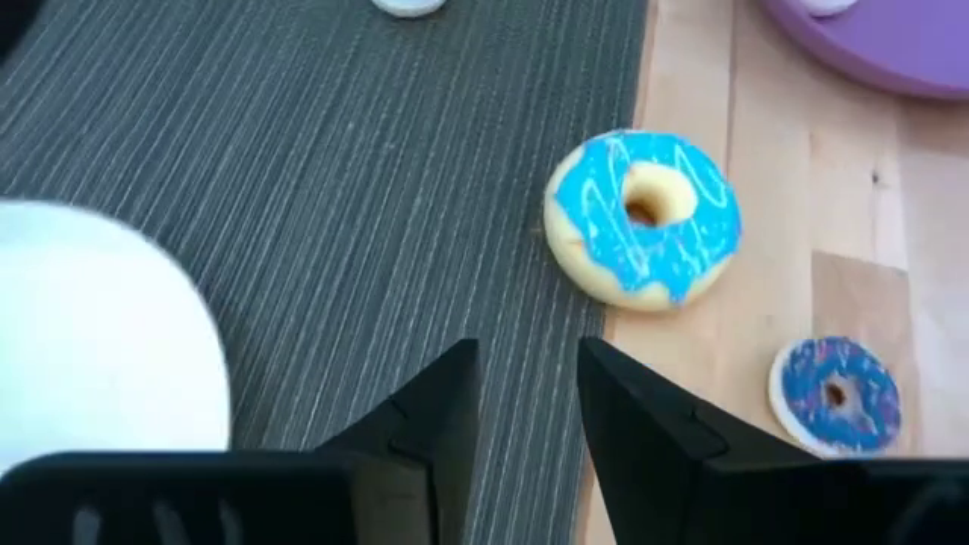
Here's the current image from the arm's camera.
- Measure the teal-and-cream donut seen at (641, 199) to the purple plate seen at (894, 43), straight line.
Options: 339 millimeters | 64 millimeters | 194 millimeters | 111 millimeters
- 194 millimeters
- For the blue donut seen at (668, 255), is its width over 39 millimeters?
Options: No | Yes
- Yes
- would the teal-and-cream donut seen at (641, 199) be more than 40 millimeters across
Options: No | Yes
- Yes
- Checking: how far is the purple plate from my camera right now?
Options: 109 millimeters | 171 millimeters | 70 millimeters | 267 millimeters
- 267 millimeters
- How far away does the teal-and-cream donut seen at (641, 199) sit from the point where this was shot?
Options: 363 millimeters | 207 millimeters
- 207 millimeters
